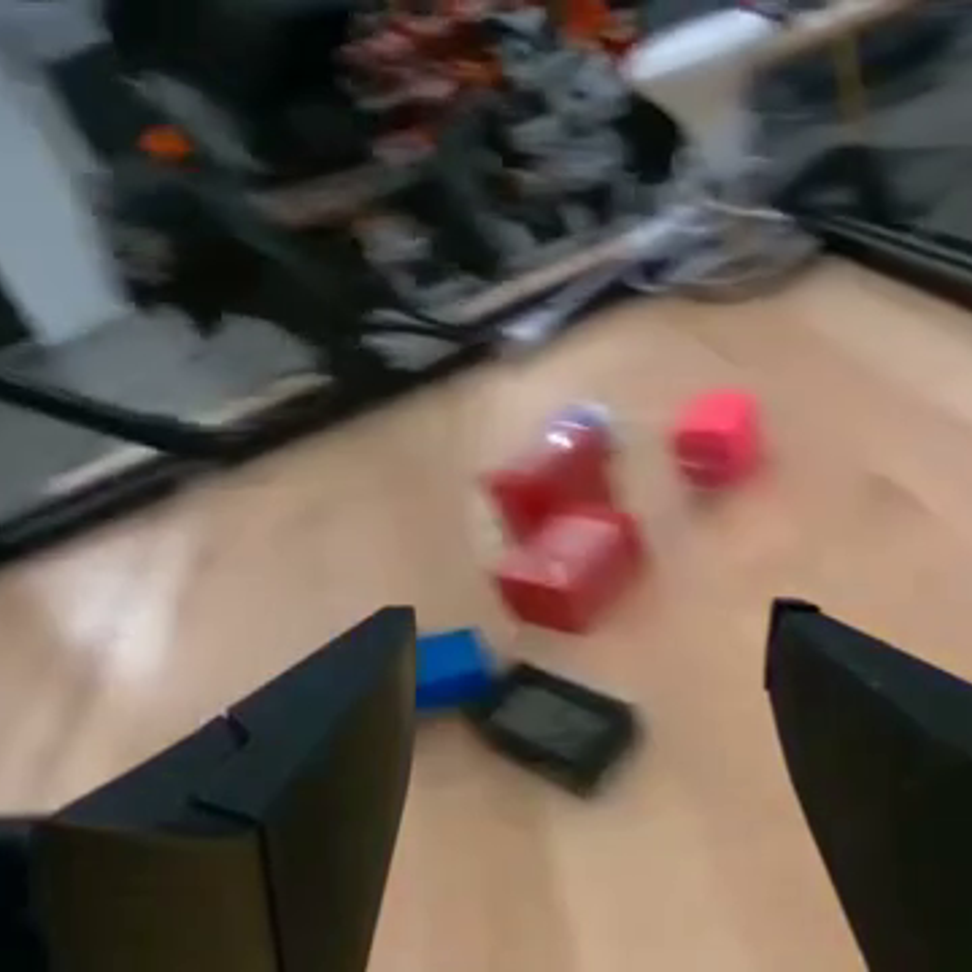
What's the physical length of the red block at pixel (x=571, y=568) (cm)? No need to be exact. Don't use digits. seven centimetres
Does a 2 centimetres opening suffice to grasp the red block at pixel (x=571, y=568) across its width? Answer yes or no. no
I want to know how far the red block at pixel (x=571, y=568) is from the camera. In cm, please. No need to be exact. Don't use digits. thirty-seven centimetres
